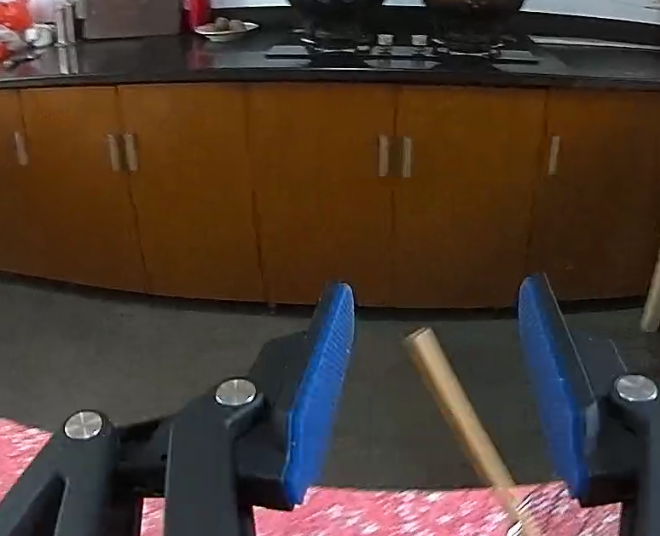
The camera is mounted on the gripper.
[request] Point (472, 198) or point (344, 461): which one is nearer the camera?
[reply] point (344, 461)
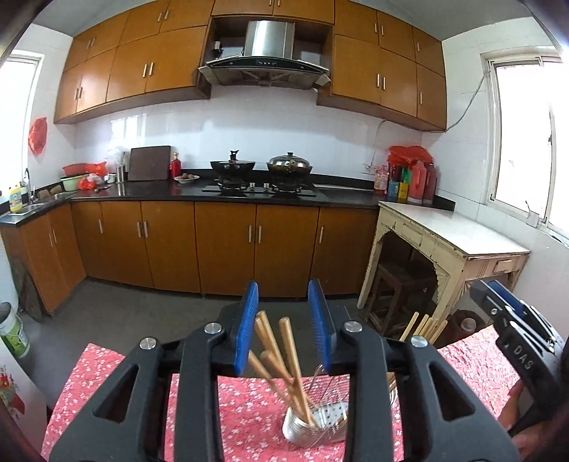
[request] Point (406, 178) or point (400, 296): which one is nearer the camera?
[reply] point (400, 296)
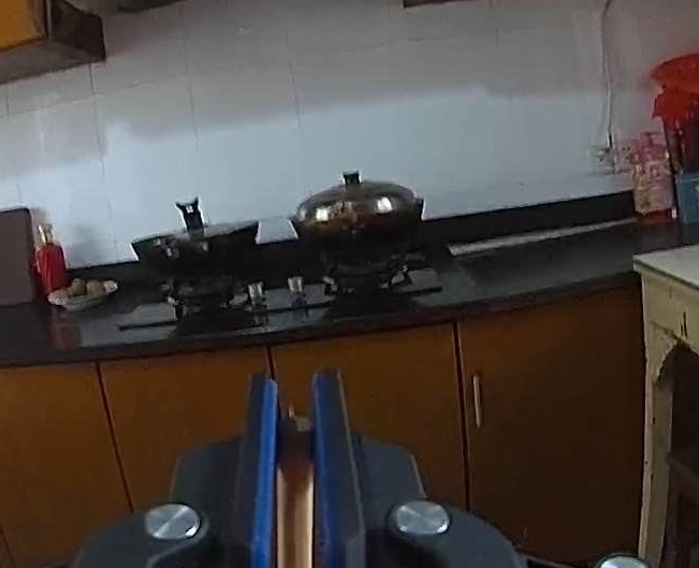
[request] Point (642, 281) or point (315, 223): which one is nearer the camera?
[reply] point (642, 281)
